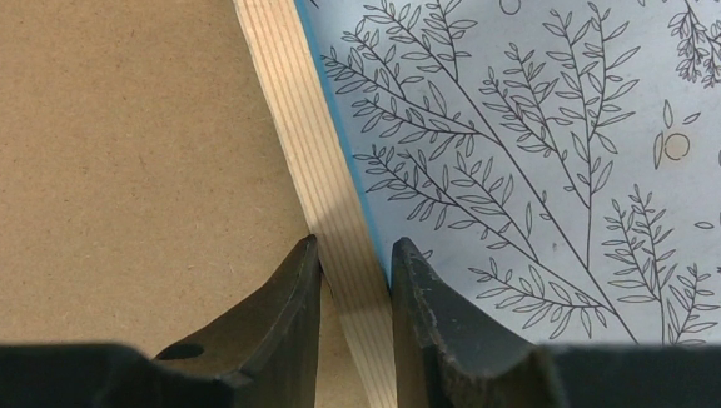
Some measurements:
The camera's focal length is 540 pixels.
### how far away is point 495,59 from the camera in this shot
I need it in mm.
149

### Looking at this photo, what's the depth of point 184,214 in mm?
152

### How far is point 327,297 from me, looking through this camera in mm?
154

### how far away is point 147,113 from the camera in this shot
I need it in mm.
148

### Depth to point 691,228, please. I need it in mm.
155

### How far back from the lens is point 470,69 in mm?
150

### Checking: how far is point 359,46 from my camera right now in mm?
150

